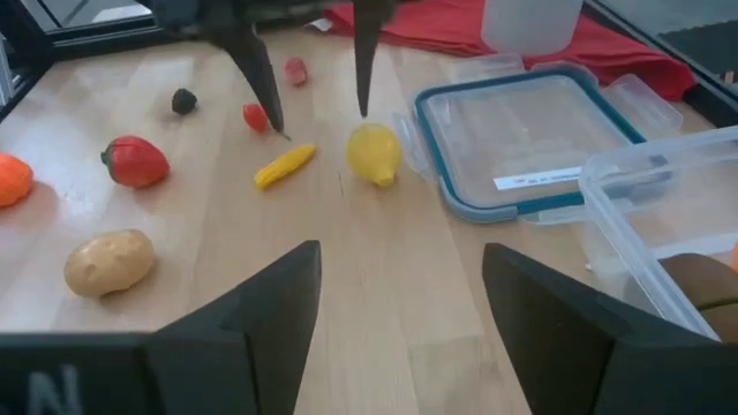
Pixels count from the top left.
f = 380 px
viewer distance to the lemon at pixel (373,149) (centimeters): 29
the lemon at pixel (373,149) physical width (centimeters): 4
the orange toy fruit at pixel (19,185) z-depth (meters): 0.33
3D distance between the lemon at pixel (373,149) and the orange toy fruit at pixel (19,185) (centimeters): 32
